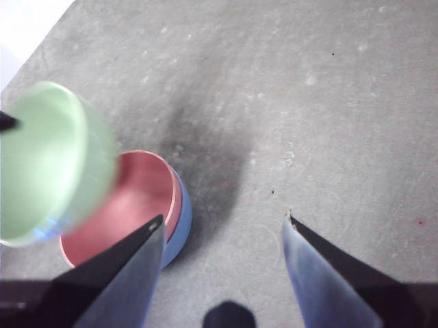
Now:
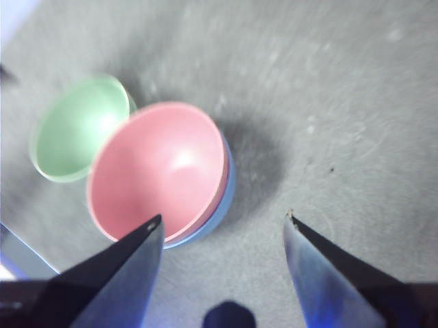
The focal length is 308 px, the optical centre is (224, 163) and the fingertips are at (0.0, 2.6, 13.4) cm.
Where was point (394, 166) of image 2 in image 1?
[320, 181]
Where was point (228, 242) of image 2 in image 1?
[191, 269]
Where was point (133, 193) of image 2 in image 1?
[100, 237]
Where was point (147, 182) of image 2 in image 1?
[113, 226]
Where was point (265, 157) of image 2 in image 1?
[218, 189]
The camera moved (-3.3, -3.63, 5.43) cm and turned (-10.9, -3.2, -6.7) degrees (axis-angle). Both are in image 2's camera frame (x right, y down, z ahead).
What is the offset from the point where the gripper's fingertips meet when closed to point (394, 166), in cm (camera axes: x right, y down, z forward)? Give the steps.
In image 1: (320, 181)
Lens distortion: small
Corrected for the turn = (320, 181) rotated by (10.9, 3.2, 6.7) degrees = (340, 134)
Disparity in x = 340 - 394 = -54 px
Pixels from centre = 340 - 224 = 116 px
Depth = (focal length * move right - pixels from centre * move ahead) / disparity = (308 * (-3.3) - 116 * 5.43) / (-54) = (-1016.4 - 629.88) / (-54) = -1646.28 / (-54) = 30.5 cm
Right of the camera = (x - centre x) * depth / focal length = (394 - 224) * 30.5 / 308 = 16.8 cm
Down from the camera = (y - centre y) * depth / focal length = (166 - 163) * 30.5 / 308 = 0.3 cm
Offset = (right, down, depth) - fingertips = (16.8, 0.3, 30.5) - (0.0, 2.6, 13.4) = (16.8, -2.3, 17.1) cm
If I closed now, would that point be between the fingertips? no
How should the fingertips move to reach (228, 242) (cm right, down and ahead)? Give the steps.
In image 1: (191, 269)
Lens distortion: small
Corrected for the turn = (191, 269) rotated by (10.9, 3.2, 6.7) degrees = (201, 203)
Disparity in y = 203 - 242 = -39 px
Pixels from centre = 203 - 163 = 40 px
Depth = (focal length * move down - pixels from centre * move ahead) / disparity = (308 * (-3.63) - 40 * 5.43) / (-39) = (-1118.04 - 217.2) / (-39) = -1335.24 / (-39) = 34.2 cm
Right of the camera = (x - centre x) * depth / focal length = (228 - 224) * 34.2 / 308 = 0.4 cm
Down from the camera = (y - centre y) * depth / focal length = (242 - 163) * 34.2 / 308 = 8.8 cm
Offset = (right, down, depth) - fingertips = (0.4, 8.8, 34.2) - (0.0, 2.6, 13.4) = (0.4, 6.2, 20.8) cm
If I closed now, would that point be between the fingertips? no
